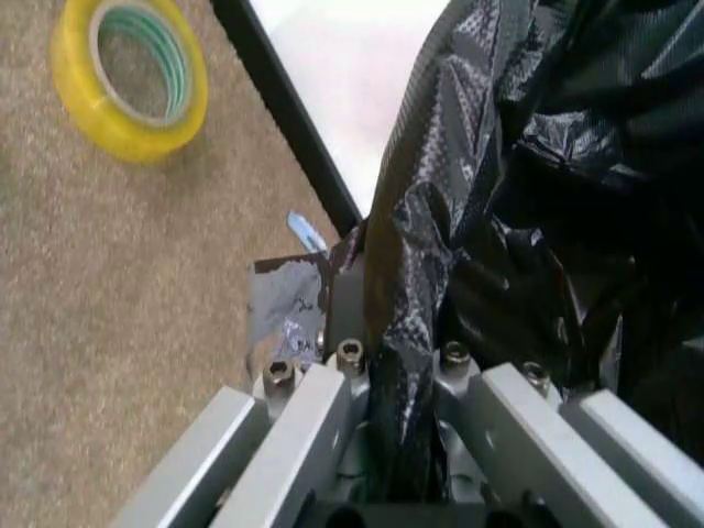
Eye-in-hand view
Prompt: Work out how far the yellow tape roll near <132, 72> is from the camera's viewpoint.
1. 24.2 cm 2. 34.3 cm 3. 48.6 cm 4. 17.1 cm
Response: 2

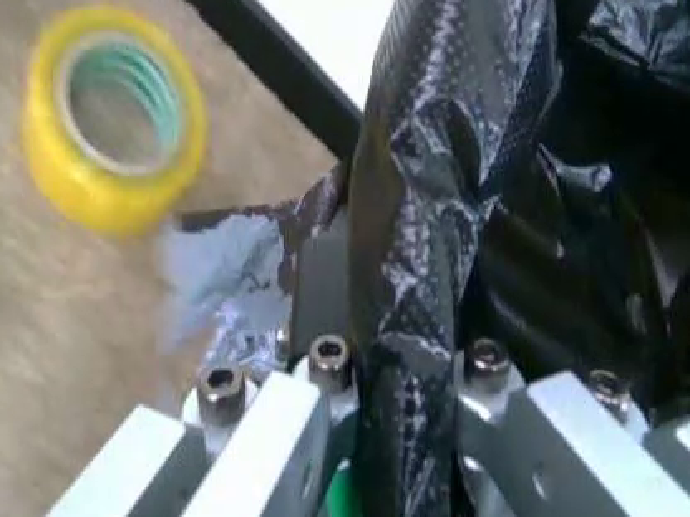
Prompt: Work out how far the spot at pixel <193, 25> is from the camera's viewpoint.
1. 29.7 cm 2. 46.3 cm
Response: 2

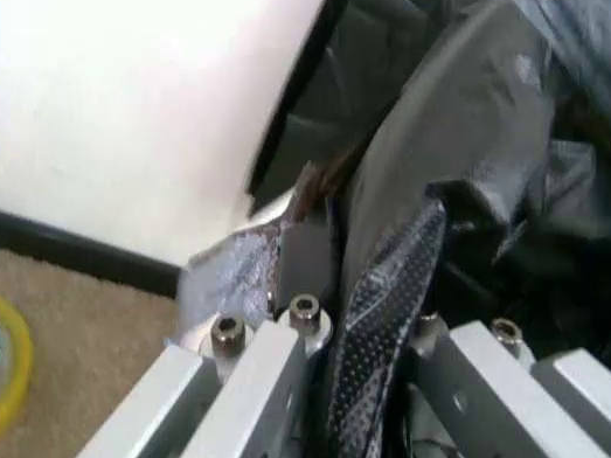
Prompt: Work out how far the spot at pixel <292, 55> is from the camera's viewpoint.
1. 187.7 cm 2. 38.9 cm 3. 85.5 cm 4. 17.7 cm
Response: 2

